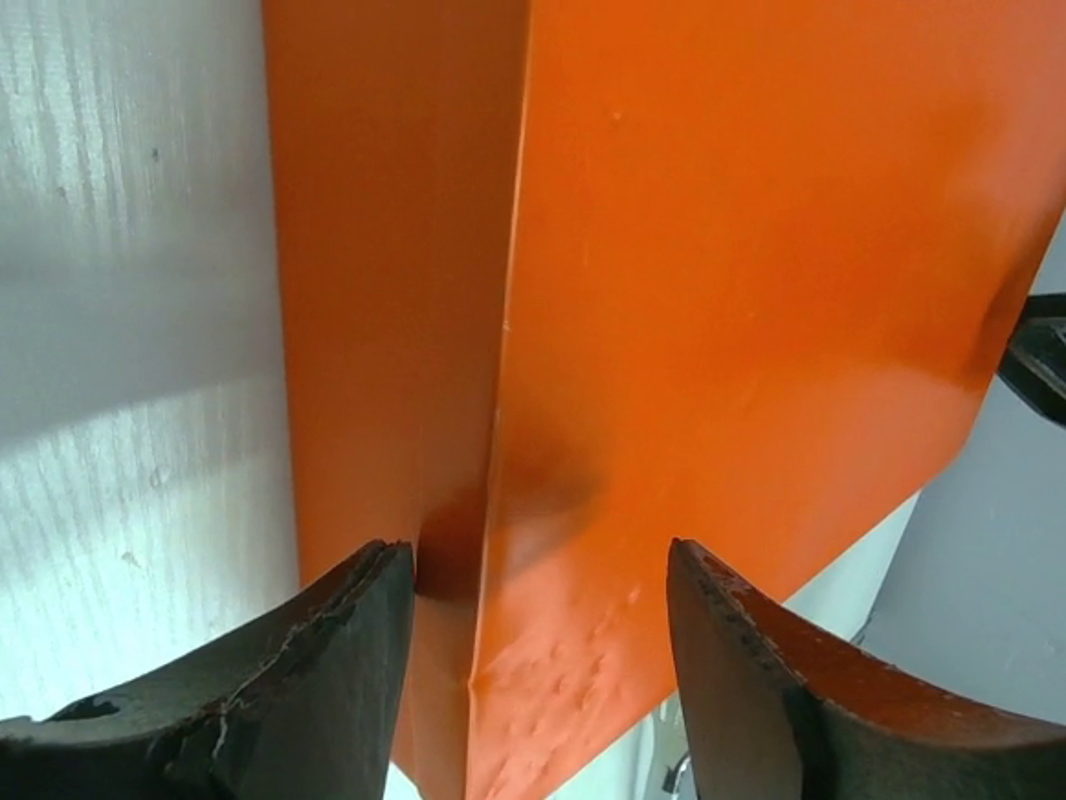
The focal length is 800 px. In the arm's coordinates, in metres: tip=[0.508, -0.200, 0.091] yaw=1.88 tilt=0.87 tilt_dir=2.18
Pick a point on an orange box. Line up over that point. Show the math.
Orange box: pixel (666, 224)
Going straight down, the gripper lands at: (536, 547)
Gap right in the picture ≈ 0.033 m
Gap up in the picture ≈ 0.054 m
Picture right, in the arm's axes = (cos(yaw), sin(yaw)) = (cos(1.88), sin(1.88)) = (-0.304, 0.953)
Picture up, in the arm's axes = (-sin(yaw), cos(yaw)) = (-0.953, -0.304)
Move = gap right × picture right + gap up × picture up = 0.033 × (-0.304, 0.953) + 0.054 × (-0.953, -0.304) = (-0.061, 0.015) m
Goal = tip + move = (0.508, -0.200) + (-0.061, 0.015) = (0.447, -0.185) m
Distance to move = √((-0.061)² + 0.015²) = 0.063 m
Lined up already (within 0.02 m)? 0.063 ≥ 0.02, so no
